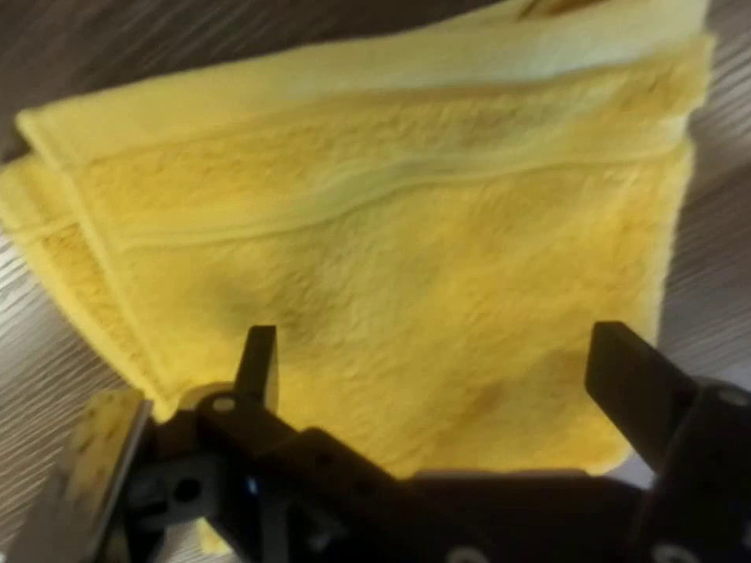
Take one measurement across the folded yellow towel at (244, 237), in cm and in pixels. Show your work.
Real size ≈ 17.9 cm
Endpoints: (10, 237), (674, 237)
Size in the image = 674 − 10 = 664 px
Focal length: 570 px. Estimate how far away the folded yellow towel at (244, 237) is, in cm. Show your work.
Depth = focal length × real size / size in the image = 570 × 17.9 / 664 = 15.4 cm
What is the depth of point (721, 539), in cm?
7.3
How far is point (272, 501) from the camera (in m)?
0.09
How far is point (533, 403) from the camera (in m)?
0.18
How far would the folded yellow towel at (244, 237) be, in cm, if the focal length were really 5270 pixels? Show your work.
Depth = focal length × real size / size in the image = 5270 × 17.9 / 664 = 142.1 cm
